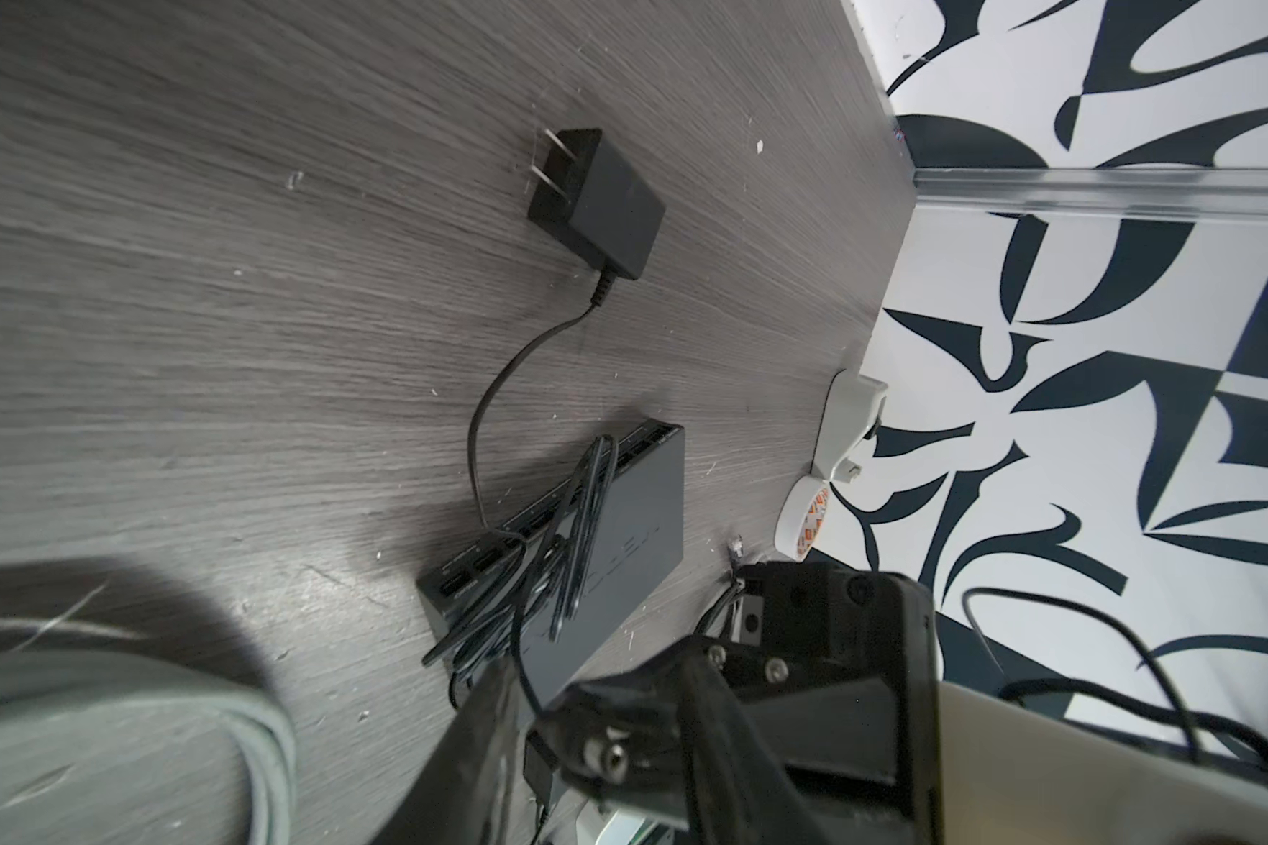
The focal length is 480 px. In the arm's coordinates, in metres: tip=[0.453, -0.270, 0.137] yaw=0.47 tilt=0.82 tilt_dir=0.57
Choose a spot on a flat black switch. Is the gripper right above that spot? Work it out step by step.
Flat black switch: pixel (626, 537)
Where the gripper would land: (343, 476)
Offset right in the picture ≈ 0.127 m
Offset up in the picture ≈ -0.079 m
Picture right, in the arm's axes = (cos(yaw), sin(yaw)) = (cos(0.47), sin(0.47)) = (0.892, 0.453)
Picture up, in the arm's axes = (-sin(yaw), cos(yaw)) = (-0.453, 0.892)
Move = offset right × picture right + offset up × picture up = 0.127 × (0.892, 0.453) + (-0.079) × (-0.453, 0.892) = (0.149, -0.013) m
Goal = tip + move = (0.453, -0.270) + (0.149, -0.013) = (0.602, -0.283) m
Length of the move = √(0.149² + (-0.013)²) = 0.150 m
Lined up (within 0.02 m)? 0.150 ≥ 0.02, so no
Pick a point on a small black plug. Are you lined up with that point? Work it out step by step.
Small black plug: pixel (536, 767)
Where the gripper would land: (343, 476)
Offset right in the picture ≈ 0.071 m
Offset up in the picture ≈ -0.220 m
Picture right, in the arm's axes = (cos(yaw), sin(yaw)) = (cos(0.47), sin(0.47)) = (0.892, 0.453)
Picture up, in the arm's axes = (-sin(yaw), cos(yaw)) = (-0.453, 0.892)
Move = offset right × picture right + offset up × picture up = 0.071 × (0.892, 0.453) + (-0.220) × (-0.453, 0.892) = (0.163, -0.164) m
Goal = tip + move = (0.453, -0.270) + (0.163, -0.164) = (0.616, -0.434) m
Length of the move = √(0.163² + (-0.164)²) = 0.231 m
Lined up (within 0.02 m)? 0.231 ≥ 0.02, so no
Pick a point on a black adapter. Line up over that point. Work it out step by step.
Black adapter: pixel (597, 199)
Where the gripper would land: (343, 476)
Offset right in the picture ≈ 0.096 m
Offset up in the picture ≈ 0.083 m
Picture right, in the arm's axes = (cos(yaw), sin(yaw)) = (cos(0.47), sin(0.47)) = (0.892, 0.453)
Picture up, in the arm's axes = (-sin(yaw), cos(yaw)) = (-0.453, 0.892)
Move = offset right × picture right + offset up × picture up = 0.096 × (0.892, 0.453) + 0.083 × (-0.453, 0.892) = (0.048, 0.118) m
Goal = tip + move = (0.453, -0.270) + (0.048, 0.118) = (0.501, -0.152) m
Length of the move = √(0.048² + 0.118²) = 0.127 m
Already lined up (within 0.02 m)? 0.127 ≥ 0.02, so no
